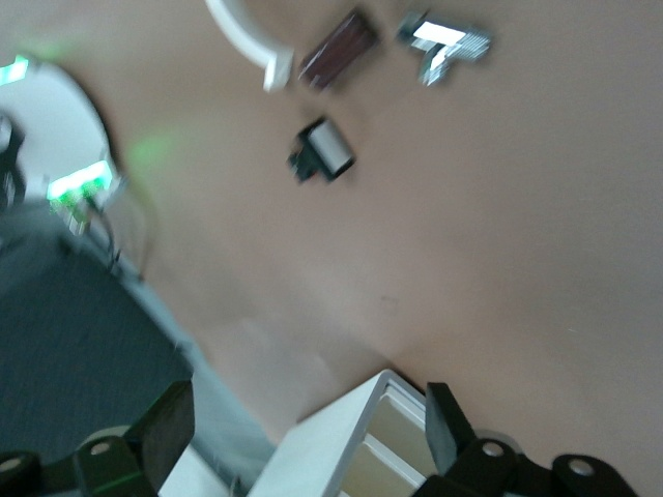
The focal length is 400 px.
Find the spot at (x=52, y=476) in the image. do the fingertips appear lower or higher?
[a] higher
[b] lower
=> [a]
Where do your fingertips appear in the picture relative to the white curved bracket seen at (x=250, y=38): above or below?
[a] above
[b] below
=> [b]
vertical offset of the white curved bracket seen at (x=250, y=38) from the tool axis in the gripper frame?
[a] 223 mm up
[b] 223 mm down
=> [a]
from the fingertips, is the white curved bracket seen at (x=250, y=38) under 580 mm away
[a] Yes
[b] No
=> [a]
